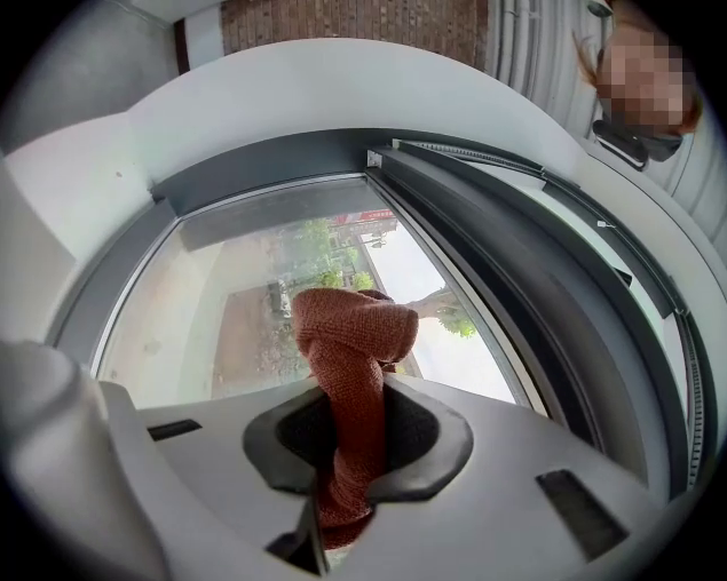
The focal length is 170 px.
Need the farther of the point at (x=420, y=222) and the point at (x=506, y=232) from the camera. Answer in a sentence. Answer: The farther one is the point at (x=420, y=222).
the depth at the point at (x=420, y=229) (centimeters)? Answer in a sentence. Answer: It's roughly 24.0 cm from the lens.
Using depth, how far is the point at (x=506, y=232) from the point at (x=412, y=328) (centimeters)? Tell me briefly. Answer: Best guess: 13.5 cm.
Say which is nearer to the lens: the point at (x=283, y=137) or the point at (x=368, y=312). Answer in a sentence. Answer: The nearer one is the point at (x=368, y=312).
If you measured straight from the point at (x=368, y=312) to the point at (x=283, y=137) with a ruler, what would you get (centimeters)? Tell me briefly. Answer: roughly 48.0 cm
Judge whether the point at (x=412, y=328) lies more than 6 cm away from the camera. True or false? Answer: True.
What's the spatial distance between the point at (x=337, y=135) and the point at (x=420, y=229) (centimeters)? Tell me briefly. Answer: Best guess: 34.4 cm.
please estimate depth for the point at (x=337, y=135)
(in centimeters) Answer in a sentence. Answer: The depth is 33.8 cm.
